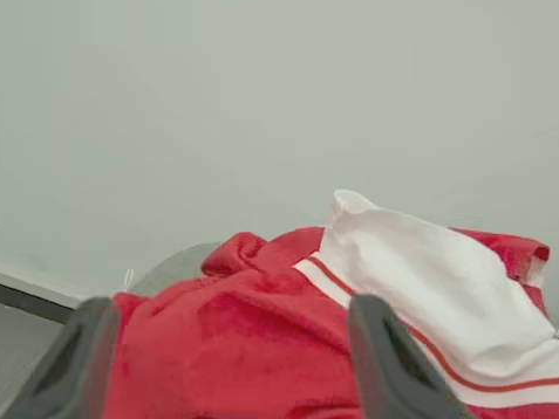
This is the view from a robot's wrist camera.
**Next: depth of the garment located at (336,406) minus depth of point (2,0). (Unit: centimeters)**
-51 cm

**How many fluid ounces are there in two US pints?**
There are 32 US fluid ounces in two US pints.

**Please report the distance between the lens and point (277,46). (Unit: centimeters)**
66 cm

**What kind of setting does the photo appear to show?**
Indoors, beside a plain pale wall.

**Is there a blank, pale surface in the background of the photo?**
Yes, there is.

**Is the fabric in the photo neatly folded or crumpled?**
The fabric is crumpled in a loose heap.

